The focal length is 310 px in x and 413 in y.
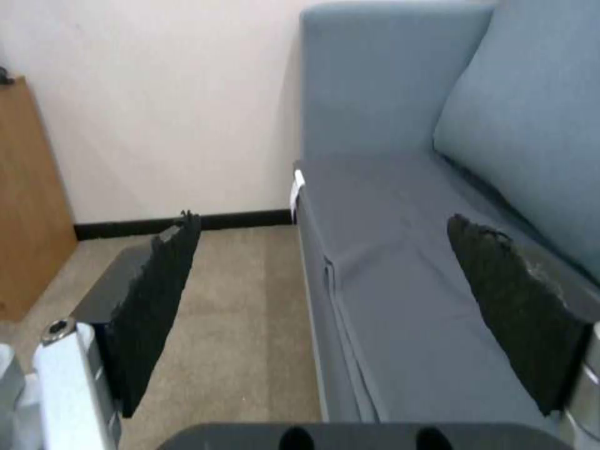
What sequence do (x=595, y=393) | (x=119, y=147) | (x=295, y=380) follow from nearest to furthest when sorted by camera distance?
(x=595, y=393)
(x=295, y=380)
(x=119, y=147)

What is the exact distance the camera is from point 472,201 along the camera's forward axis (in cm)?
65.3

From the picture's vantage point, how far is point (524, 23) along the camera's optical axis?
2.164ft

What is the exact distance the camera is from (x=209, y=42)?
3.105ft

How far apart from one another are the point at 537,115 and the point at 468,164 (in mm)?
186

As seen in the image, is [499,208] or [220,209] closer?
[499,208]

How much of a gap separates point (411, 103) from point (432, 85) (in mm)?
69

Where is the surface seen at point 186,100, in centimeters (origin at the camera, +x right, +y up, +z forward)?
(-38.1, 31.2, 100.1)

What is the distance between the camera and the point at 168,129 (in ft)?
3.368

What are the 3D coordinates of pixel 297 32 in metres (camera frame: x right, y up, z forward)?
(-0.012, 0.466, 0.967)

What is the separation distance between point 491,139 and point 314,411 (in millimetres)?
600

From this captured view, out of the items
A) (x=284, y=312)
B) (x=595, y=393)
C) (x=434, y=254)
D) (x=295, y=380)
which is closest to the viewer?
(x=595, y=393)

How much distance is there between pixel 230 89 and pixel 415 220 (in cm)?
70.2

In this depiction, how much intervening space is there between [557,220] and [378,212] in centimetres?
29.9

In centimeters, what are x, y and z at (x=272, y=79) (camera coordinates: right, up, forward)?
(-9.6, 36.8, 100.9)

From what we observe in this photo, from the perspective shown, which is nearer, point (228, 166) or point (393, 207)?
point (393, 207)

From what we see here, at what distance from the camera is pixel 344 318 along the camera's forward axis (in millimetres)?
404

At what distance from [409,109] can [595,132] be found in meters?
0.478

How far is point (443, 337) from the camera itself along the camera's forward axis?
0.383 m

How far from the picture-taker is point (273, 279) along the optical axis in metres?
0.996

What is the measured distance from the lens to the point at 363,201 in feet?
2.130

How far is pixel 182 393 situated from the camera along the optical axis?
70.1 cm
